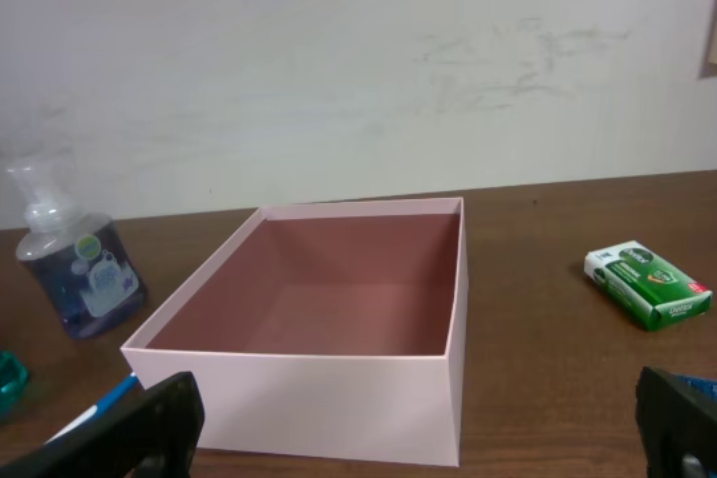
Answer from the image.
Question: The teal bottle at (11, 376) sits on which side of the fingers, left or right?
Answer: left

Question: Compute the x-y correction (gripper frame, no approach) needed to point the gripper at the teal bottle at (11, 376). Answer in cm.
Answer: 33.1 centimeters left; 18.1 centimeters down

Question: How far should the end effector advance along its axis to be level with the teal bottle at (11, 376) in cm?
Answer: 20.0 centimeters

